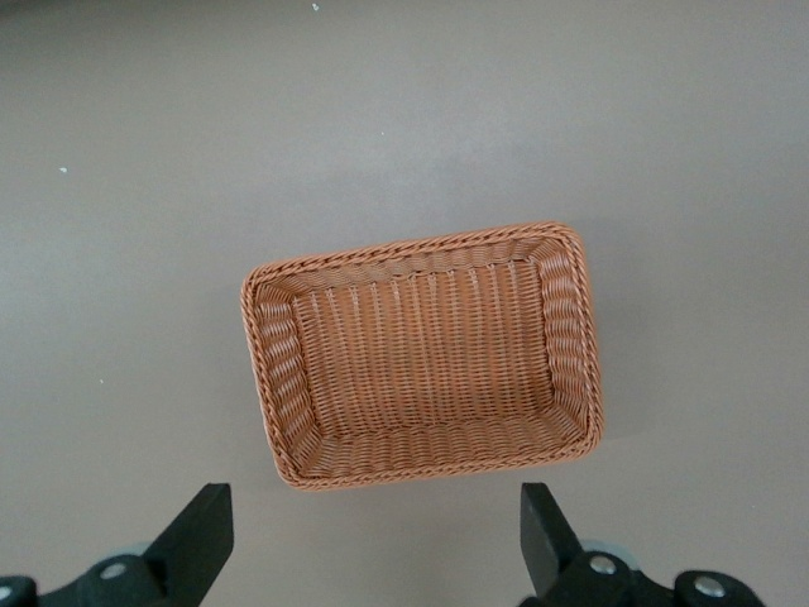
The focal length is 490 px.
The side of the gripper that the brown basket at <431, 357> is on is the right.
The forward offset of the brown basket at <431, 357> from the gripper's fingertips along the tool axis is 382 mm.
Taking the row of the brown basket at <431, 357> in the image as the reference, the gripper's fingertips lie below it.
